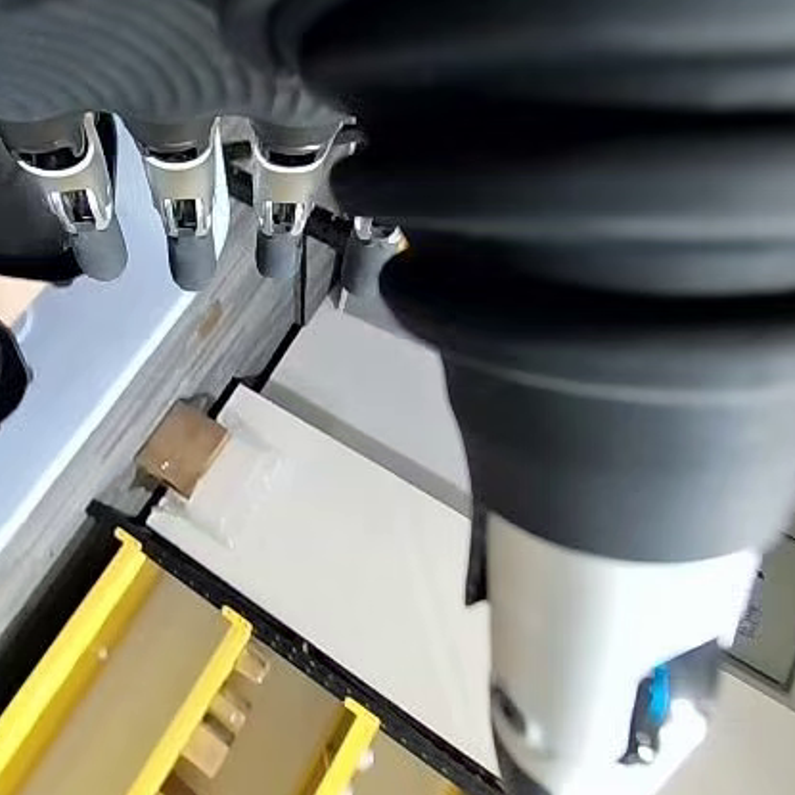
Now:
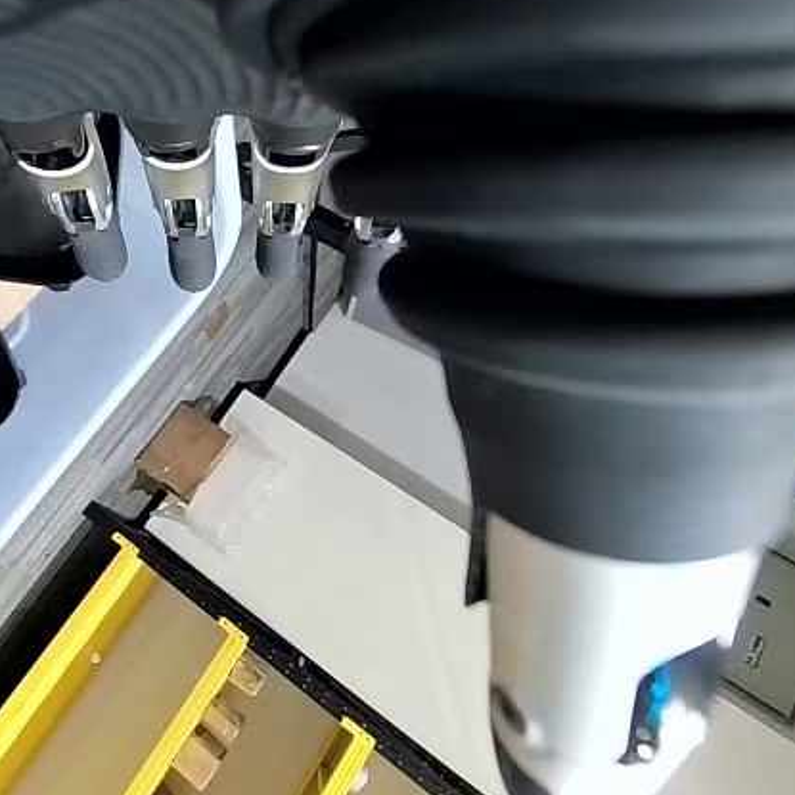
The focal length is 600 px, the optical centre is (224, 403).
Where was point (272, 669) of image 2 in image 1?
[276, 655]
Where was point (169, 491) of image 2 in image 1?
[169, 487]
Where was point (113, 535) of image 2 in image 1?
[116, 530]
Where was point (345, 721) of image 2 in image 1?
[349, 701]
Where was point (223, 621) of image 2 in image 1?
[226, 610]
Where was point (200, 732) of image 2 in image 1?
[207, 720]
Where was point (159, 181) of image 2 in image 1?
[159, 181]
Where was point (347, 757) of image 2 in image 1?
[352, 737]
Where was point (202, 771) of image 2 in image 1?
[211, 757]
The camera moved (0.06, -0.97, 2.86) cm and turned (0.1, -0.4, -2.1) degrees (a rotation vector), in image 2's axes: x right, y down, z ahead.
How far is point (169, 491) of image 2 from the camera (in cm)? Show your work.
In image 1: (169, 487)
Lens distortion: small
With the camera's turn undone = (169, 487) rotated by (-0.1, 0.4, 2.1) degrees = (170, 486)
Disparity in y = 486 − 491 = -5 px, too small to triangulate
Depth by eye ≈ 156.5 cm
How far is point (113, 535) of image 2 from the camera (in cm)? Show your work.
In image 1: (116, 530)
Lens distortion: small
With the camera's turn undone = (116, 530) rotated by (-0.1, 0.4, 2.1) degrees = (116, 527)
Disparity in y = 527 − 535 = -8 px, too small to triangulate
Depth by eye ≈ 137.1 cm
